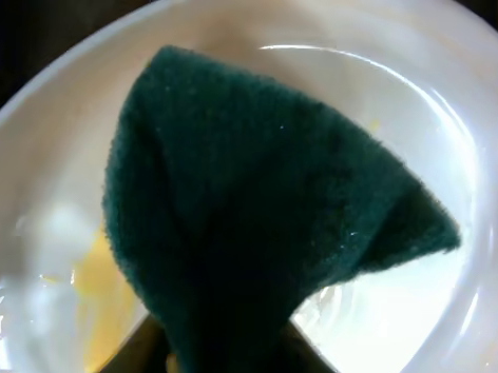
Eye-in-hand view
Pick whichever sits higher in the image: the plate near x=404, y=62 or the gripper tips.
The plate near x=404, y=62.

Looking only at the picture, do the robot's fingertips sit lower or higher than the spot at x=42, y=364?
Higher.

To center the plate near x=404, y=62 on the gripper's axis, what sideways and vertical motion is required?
5.2 centimeters to the right / 6.3 centimeters up.

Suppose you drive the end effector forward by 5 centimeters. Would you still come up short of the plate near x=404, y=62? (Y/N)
N.

